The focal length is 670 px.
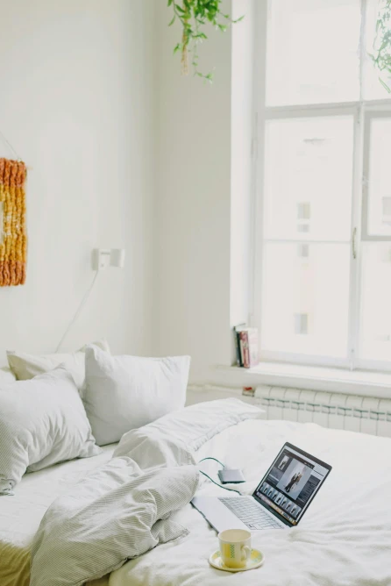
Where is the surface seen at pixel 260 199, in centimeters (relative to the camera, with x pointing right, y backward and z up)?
(38, -385, 54)

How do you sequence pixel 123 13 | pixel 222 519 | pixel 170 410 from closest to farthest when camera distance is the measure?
pixel 222 519
pixel 170 410
pixel 123 13

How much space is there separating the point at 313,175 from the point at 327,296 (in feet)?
2.26

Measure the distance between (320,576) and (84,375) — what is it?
1.45 metres

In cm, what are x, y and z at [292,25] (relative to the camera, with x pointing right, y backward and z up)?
(55, -379, 152)

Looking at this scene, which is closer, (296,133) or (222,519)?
(222,519)

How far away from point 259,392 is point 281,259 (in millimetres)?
800

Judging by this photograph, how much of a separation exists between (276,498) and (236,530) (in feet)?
1.21

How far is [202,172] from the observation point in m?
3.71

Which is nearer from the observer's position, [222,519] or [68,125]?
[222,519]

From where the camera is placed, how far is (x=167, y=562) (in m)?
1.68

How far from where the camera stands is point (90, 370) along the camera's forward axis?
2700mm

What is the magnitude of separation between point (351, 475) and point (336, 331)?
4.90ft

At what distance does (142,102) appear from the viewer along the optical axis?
3662 mm

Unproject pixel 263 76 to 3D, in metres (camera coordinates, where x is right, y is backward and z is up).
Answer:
(0.39, -3.80, 1.23)

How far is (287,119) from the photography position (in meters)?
3.75

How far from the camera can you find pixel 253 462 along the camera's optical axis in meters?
2.43

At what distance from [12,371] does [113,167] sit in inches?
50.3

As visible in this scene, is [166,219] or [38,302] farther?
[166,219]

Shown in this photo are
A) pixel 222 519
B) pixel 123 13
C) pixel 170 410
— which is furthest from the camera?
pixel 123 13

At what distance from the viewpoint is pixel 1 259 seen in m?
2.70

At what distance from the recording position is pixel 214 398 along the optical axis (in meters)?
3.75

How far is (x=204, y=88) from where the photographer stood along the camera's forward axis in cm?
366
